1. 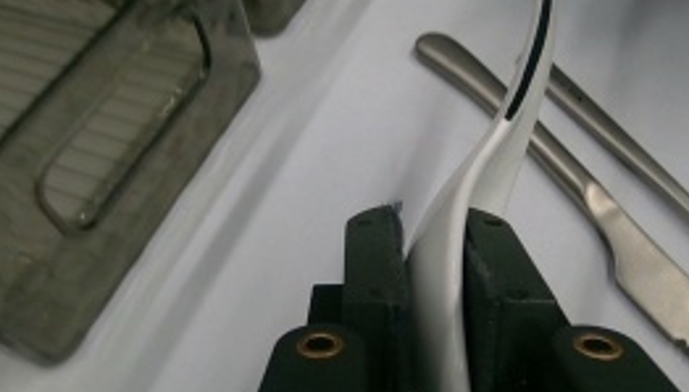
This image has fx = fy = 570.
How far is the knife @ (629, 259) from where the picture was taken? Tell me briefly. 0.191 m or so.
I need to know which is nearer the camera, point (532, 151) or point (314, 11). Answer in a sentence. The nearer one is point (532, 151).
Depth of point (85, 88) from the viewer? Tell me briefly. About 0.167 m from the camera.
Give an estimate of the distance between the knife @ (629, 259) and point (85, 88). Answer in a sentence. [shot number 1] That's roughly 0.182 m.
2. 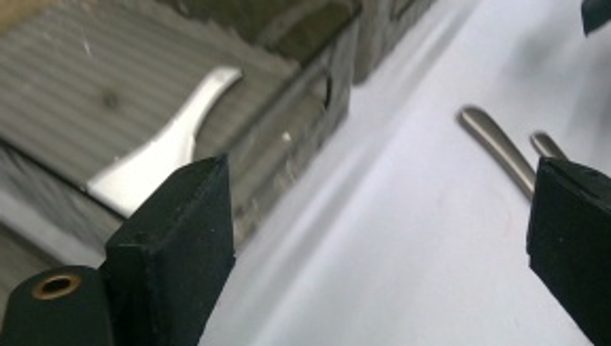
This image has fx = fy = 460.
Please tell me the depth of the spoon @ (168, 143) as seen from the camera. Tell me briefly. Close to 0.255 m.
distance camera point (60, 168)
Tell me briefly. Roughly 0.262 m.
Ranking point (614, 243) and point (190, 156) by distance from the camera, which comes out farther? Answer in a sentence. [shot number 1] My answer is point (190, 156).
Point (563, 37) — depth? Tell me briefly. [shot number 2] Somewhere near 0.331 m.
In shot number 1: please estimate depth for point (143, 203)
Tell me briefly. Roughly 0.205 m from the viewpoint.
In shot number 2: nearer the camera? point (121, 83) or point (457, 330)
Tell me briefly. Point (457, 330), by the look of it.
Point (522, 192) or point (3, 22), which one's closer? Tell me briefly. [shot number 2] Going with point (522, 192).
